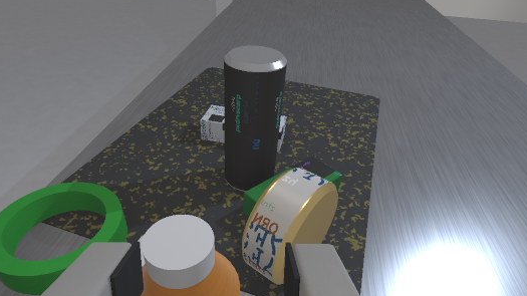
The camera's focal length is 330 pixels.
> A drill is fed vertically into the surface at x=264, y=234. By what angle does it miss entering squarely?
About 60°.
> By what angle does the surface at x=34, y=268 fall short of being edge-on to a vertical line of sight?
About 90°.
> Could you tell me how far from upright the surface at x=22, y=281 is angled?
About 1°.
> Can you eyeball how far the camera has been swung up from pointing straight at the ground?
About 56°.
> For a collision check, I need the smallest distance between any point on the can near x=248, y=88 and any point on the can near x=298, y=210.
About 52 millimeters.
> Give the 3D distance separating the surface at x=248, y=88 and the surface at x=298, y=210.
About 114 millimeters.
